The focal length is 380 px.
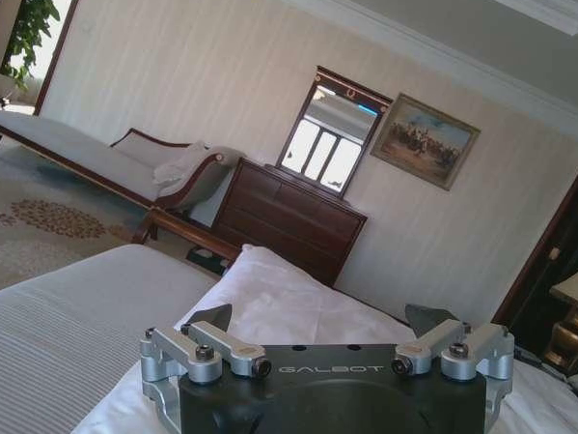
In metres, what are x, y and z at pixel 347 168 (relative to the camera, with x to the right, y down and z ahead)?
(0.528, -0.432, 3.401)

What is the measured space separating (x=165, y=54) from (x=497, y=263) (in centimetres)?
354.2

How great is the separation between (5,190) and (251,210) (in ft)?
5.491

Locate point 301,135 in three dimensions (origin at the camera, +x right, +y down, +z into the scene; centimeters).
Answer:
(11.4, -72.3, 340.2)

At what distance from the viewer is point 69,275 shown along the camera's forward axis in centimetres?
116.7

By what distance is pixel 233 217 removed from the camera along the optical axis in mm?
3112

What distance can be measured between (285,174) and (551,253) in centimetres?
237.5

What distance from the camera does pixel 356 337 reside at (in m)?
1.203

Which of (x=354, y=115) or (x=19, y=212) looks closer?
(x=19, y=212)

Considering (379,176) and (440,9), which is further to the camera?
(379,176)

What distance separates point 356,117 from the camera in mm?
3330

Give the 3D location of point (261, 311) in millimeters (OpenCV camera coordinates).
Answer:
(-80, 274, 1099)

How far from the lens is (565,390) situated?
5.017 feet

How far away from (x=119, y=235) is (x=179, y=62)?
1.715 metres

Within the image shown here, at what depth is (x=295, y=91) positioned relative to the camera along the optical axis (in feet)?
11.113

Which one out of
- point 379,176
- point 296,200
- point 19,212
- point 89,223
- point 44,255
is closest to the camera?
point 44,255

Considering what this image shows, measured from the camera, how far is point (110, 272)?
4.220 feet

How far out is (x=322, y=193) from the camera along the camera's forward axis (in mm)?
3131

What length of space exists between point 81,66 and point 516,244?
428.0 cm

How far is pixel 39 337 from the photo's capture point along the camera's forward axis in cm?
86.0

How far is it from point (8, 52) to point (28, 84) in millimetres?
352

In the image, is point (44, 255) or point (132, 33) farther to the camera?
point (132, 33)

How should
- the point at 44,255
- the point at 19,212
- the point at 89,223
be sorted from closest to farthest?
1. the point at 44,255
2. the point at 19,212
3. the point at 89,223
